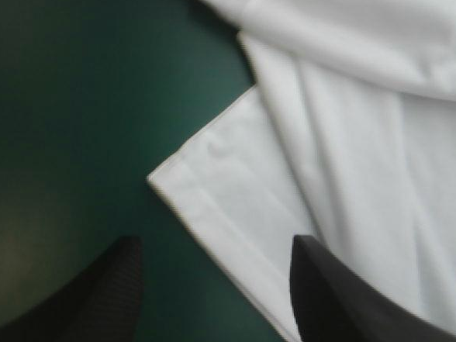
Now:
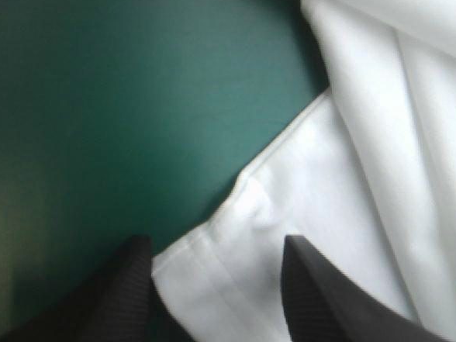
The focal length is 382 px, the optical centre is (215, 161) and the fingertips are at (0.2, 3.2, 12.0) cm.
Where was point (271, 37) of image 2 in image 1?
[220, 55]
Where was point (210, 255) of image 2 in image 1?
[184, 166]
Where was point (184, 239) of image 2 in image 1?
[166, 160]
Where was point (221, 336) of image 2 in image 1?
[191, 210]
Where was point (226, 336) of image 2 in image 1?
[194, 212]
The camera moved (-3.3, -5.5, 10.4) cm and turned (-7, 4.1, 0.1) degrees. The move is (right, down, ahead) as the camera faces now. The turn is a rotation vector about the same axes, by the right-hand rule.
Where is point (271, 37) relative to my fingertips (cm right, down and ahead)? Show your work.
Same point in image 1: (220, 55)
Lens distortion: small
Corrected for the turn = (220, 55) rotated by (7, -4.1, -0.1) degrees = (192, 2)
Shift in x = 192 - 271 = -79 px
Pixels from centre = 192 - 215 = -23 px
Depth = (focal length × move right - pixels from centre × move ahead) / shift = (382 × (-3.3) - (-23) × 10.4) / (-79) = (-1260.6 - (-239.2)) / (-79) = -1021.4 / (-79) = 12.9 cm
Right of the camera = (x - centre x) × depth / focal length = (271 - 215) × 12.9 / 382 = 1.9 cm
Down from the camera = (y - centre y) × depth / focal length = (37 - 161) × 12.9 / 382 = -4.2 cm
Offset = (right, down, depth) - fingertips = (1.9, -4.2, 12.9) - (0.2, 3.2, 12.0) = (1.7, -7.4, 0.9) cm
Would the fingertips close on that exact spot? no
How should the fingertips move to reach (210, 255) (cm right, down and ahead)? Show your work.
Same point in image 1: (184, 166)
Lens distortion: small
Corrected for the turn = (184, 166) rotated by (7, -4.1, -0.1) degrees = (156, 119)
Shift in y = 119 - 255 = -136 px
Pixels from centre = 119 - 161 = -42 px
Depth = (focal length × move down - pixels from centre × move ahead) / shift = (382 × (-5.5) - (-42) × 10.4) / (-136) = (-2101 - (-436.8)) / (-136) = -1664.2 / (-136) = 12.2 cm
Right of the camera = (x - centre x) × depth / focal length = (210 - 215) × 12.2 / 382 = -0.2 cm
Down from the camera = (y - centre y) × depth / focal length = (255 - 161) × 12.2 / 382 = 3.0 cm
Offset = (right, down, depth) - fingertips = (-0.2, 3.0, 12.2) - (0.2, 3.2, 12.0) = (-0.4, -0.2, 0.2) cm
Would the fingertips close on that exact spot? yes
